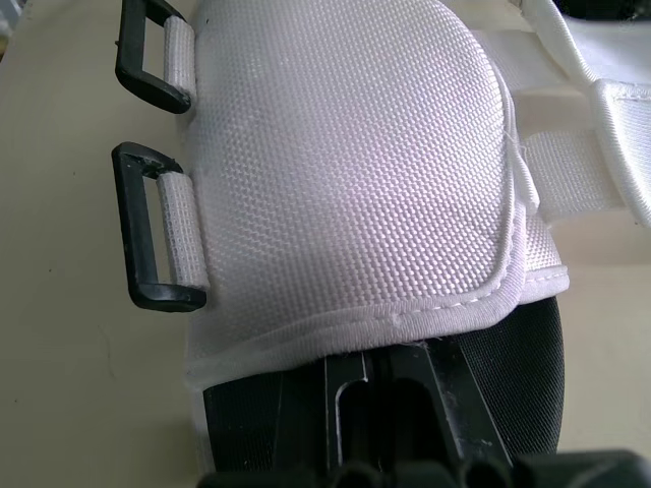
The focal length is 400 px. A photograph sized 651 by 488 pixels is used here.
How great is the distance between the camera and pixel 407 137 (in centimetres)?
8.2

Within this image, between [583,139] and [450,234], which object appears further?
[583,139]

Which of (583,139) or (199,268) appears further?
(583,139)

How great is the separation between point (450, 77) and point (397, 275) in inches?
1.98

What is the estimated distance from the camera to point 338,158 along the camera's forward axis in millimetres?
79

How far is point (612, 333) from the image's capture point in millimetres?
121

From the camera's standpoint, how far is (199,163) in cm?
9.0

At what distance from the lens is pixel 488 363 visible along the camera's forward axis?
9.1 cm

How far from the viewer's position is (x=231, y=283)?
79mm

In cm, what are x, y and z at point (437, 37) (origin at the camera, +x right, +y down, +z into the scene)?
(2.5, -4.8, 9.2)

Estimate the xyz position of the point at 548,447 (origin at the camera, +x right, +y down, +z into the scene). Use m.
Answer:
(0.048, 0.044, 0.086)

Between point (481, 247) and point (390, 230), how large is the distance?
1.9 centimetres

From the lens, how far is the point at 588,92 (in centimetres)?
11.8

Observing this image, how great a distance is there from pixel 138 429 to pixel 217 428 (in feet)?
0.134

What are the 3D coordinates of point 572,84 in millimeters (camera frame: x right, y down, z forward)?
(77, -50, 124)

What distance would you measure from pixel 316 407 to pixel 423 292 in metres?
0.026

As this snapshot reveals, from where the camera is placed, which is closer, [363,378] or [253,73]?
[363,378]

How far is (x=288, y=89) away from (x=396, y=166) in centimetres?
2.9

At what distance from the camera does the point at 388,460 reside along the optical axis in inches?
2.41

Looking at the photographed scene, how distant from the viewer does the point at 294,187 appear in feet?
0.256

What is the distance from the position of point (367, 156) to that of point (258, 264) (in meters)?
0.030
